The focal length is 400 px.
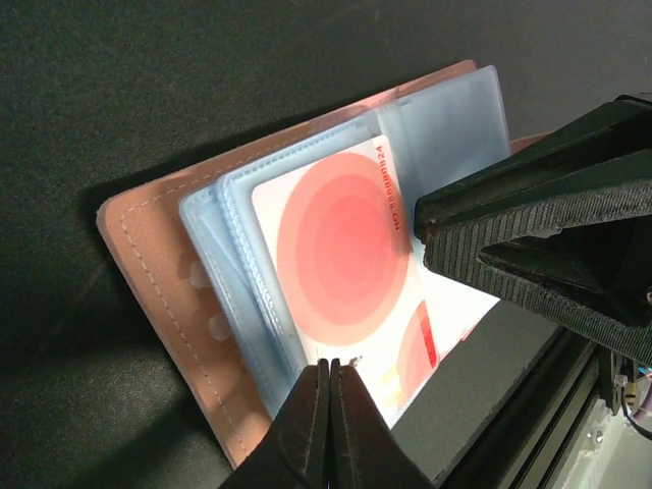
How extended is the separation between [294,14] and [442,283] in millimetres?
100

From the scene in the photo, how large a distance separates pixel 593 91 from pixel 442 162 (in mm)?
225

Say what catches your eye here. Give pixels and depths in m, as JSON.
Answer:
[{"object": "metal rail", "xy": [530, 408], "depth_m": 0.246}, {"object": "red disc", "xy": [341, 239], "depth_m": 0.110}]

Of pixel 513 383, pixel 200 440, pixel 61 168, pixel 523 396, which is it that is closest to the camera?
pixel 61 168

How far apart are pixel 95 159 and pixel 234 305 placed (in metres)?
0.04

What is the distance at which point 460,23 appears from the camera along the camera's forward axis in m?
0.17

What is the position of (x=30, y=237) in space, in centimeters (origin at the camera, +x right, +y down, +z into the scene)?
(-5.4, -0.2, 7.2)

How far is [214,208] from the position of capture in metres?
0.08

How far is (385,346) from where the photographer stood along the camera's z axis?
12.5 centimetres

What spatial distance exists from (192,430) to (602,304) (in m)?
0.12

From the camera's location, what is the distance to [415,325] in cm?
13.6

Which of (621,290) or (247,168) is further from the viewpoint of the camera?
(621,290)

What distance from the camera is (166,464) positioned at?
0.09 meters

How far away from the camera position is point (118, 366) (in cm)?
8.3

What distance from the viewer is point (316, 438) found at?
61 mm

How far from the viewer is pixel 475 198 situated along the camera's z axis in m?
0.13

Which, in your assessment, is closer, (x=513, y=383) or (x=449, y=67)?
(x=449, y=67)

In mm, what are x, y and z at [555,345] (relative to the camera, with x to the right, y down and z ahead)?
(158, 68, 274)
